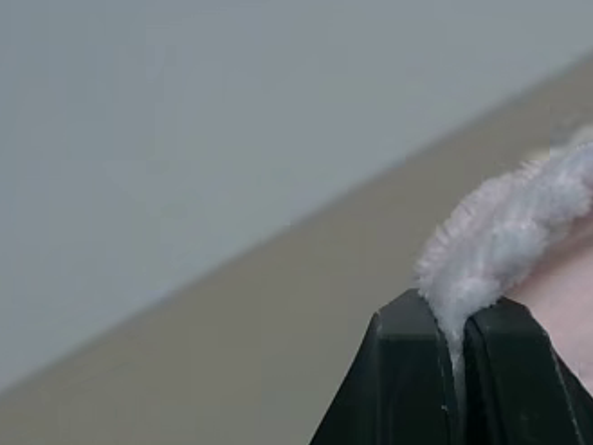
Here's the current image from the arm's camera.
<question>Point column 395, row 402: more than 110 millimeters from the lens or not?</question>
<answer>no</answer>
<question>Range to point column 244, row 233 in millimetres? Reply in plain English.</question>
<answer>Approximately 596 millimeters.</answer>
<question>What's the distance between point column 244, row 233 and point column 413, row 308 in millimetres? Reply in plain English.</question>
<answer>Around 514 millimeters.</answer>
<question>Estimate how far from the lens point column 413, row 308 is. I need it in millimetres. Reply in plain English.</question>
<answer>About 85 millimeters from the camera.</answer>
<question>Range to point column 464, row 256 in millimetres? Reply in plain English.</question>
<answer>Approximately 90 millimeters.</answer>
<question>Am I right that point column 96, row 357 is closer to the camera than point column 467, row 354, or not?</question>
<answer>no</answer>
